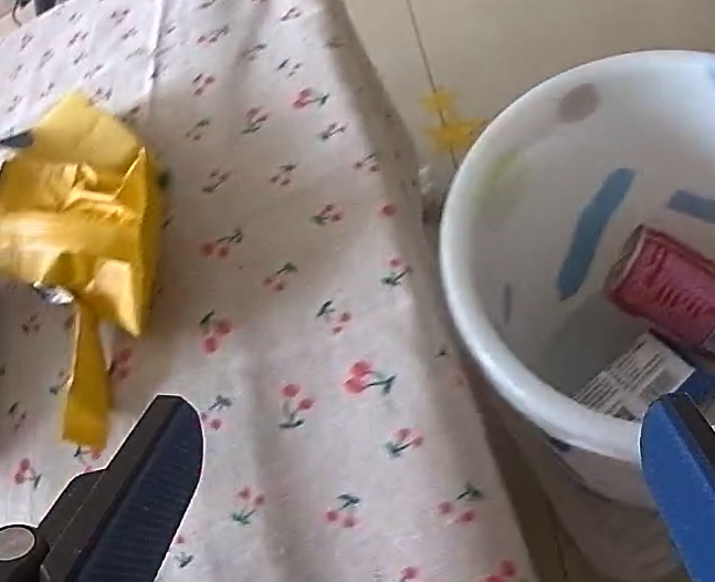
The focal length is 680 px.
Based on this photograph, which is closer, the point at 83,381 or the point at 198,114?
the point at 83,381

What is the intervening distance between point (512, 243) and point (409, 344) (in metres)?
0.091

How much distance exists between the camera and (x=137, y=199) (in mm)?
262

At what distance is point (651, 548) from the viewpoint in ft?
1.134

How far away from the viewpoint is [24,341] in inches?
12.00

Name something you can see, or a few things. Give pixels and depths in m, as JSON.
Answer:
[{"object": "white bin", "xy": [674, 253], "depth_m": 0.342}, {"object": "tabletop", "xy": [309, 288], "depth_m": 0.270}]

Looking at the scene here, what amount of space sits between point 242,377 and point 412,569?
0.317ft

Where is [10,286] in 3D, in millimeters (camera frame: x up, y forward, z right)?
(-1, 327, -183)

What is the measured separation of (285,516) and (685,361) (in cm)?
25.5

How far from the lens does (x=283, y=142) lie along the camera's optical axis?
315mm

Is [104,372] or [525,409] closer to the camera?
[525,409]

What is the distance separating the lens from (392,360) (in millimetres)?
244

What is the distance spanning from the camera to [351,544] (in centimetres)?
21.6

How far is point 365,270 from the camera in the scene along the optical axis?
26.7 centimetres

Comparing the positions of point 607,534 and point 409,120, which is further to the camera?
point 409,120

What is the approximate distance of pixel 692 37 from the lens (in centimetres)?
66.3

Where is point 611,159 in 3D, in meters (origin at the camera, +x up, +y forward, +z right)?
(0.065, 0.323, 0.128)

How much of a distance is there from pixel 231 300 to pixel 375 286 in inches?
2.36
